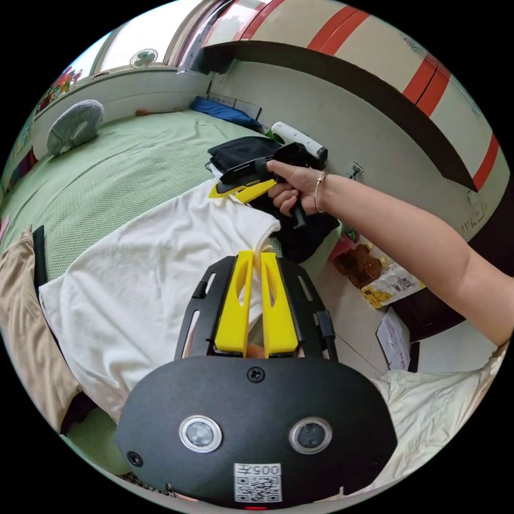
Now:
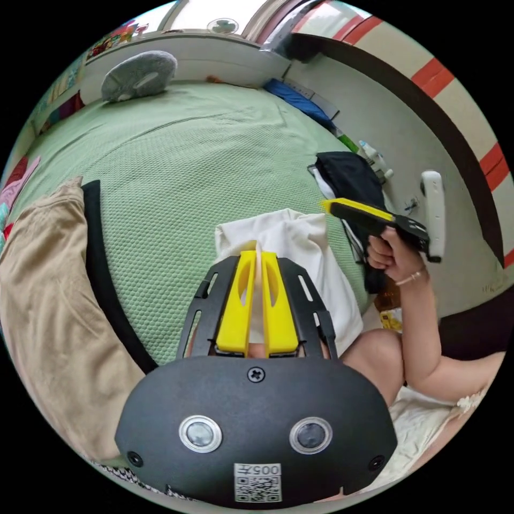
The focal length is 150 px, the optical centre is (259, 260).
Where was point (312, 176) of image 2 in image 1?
[209, 171]
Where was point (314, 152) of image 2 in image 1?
hidden
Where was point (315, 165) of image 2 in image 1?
[210, 161]
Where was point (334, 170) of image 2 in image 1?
[223, 157]
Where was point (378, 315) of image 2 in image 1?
[360, 292]
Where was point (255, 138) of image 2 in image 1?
[157, 157]
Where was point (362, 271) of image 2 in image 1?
[276, 243]
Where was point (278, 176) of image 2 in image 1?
[170, 182]
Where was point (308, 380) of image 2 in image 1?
on the gripper
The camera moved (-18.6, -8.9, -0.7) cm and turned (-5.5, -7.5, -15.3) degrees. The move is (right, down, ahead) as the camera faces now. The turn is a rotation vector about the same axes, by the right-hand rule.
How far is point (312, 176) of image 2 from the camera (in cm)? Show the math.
In image 1: (209, 171)
Lens distortion: too large to triangulate
Depth by eye ≈ 41.3 cm
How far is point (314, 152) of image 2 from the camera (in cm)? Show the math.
In image 1: hidden, so can't triangulate
Depth by eye ≈ 49.7 cm
